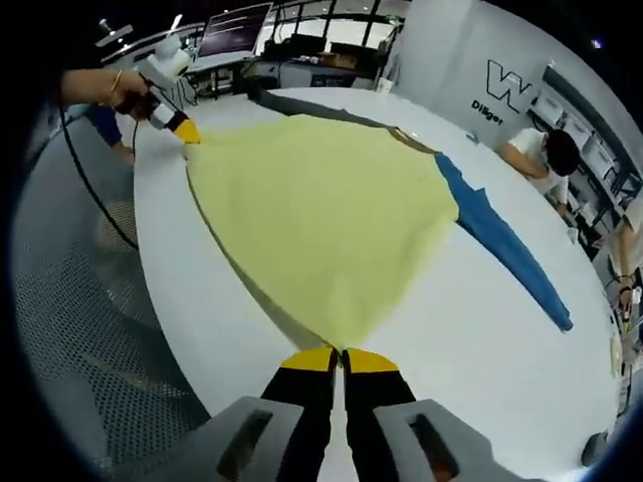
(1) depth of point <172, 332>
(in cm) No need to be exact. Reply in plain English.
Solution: From the lens, point <172, 332> is about 14 centimetres away.
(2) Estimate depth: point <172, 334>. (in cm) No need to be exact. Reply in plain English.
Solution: In camera coordinates, point <172, 334> has a depth of 13 centimetres.
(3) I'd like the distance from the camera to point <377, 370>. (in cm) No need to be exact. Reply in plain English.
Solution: Measured from the camera, point <377, 370> is 8 centimetres away.
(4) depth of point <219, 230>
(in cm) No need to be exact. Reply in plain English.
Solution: From where the picture was taken, point <219, 230> is about 20 centimetres away.
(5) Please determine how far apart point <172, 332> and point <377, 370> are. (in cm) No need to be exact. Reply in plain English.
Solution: Straight-line distance, point <172, 332> to point <377, 370>: 17 centimetres.
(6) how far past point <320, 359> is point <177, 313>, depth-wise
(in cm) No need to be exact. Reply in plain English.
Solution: Point <177, 313> is farther from the camera than point <320, 359> by 6 centimetres.
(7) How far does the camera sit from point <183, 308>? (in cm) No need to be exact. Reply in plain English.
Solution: The distance between the camera and point <183, 308> comes out to 15 centimetres.
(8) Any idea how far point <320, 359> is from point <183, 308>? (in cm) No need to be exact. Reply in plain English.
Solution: The real-world distance between point <320, 359> and point <183, 308> is approximately 15 centimetres.
